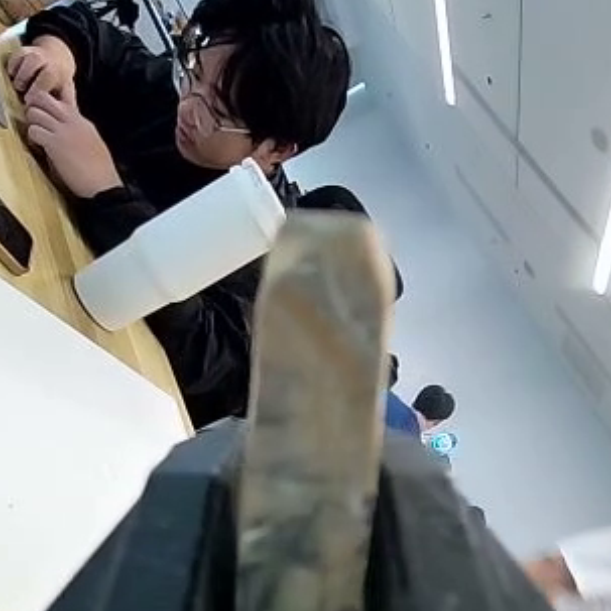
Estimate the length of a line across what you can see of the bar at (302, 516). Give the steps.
Real size ~ 1.4 cm
Opposite edges: (236, 510), (371, 523)
Apparent size = sqrt((371 - 236)**2 + (523 - 510)**2) = 136 px
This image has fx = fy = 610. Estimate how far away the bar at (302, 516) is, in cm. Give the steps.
Distance from the camera = focal length * real size / apparent size = 610 * 1.4 / 136 = 6.3 cm
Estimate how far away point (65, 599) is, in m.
0.062
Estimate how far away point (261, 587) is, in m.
0.064
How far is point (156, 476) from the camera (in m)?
0.075
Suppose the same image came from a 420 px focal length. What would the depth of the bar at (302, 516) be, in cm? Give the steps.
Distance from the camera = focal length * real size / apparent size = 420 * 1.4 / 136 = 4.3 cm
